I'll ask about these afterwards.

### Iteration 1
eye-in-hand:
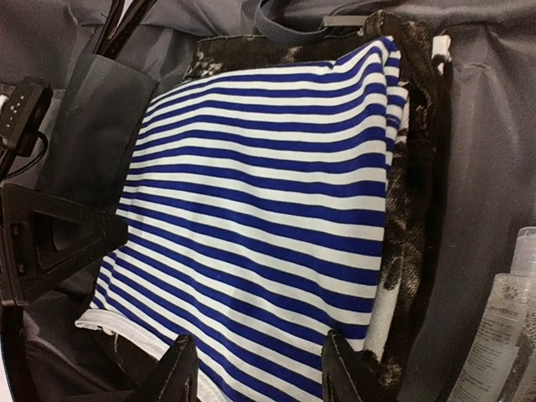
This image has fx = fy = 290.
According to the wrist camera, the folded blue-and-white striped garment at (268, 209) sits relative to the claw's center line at 0.030 m up.

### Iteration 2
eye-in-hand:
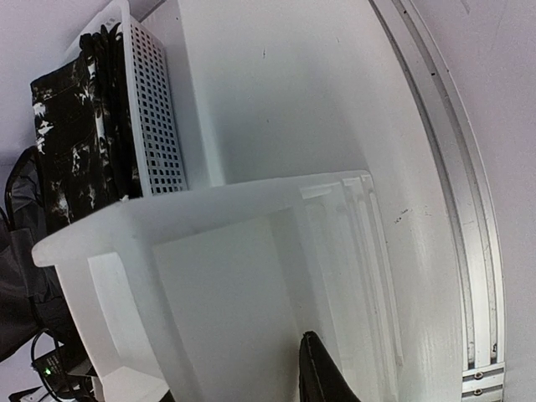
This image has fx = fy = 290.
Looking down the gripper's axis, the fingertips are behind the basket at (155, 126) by 0.266 m.
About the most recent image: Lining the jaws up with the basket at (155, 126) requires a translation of 0.123 m left and 0.027 m up.
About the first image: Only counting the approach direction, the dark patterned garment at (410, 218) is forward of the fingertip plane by 0.025 m.
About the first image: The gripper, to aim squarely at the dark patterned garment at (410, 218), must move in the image up.
